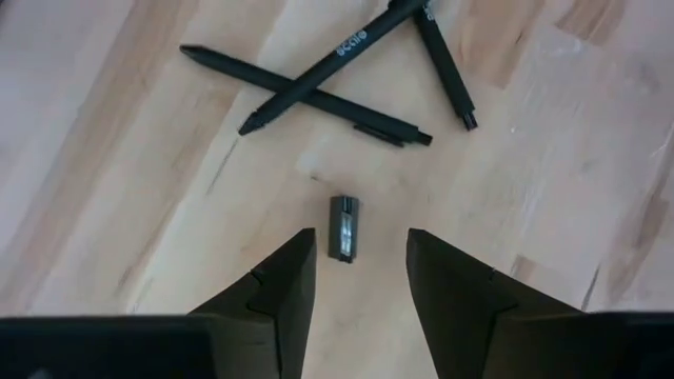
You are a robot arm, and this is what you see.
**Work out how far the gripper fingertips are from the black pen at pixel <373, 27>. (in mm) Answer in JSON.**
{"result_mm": 120}

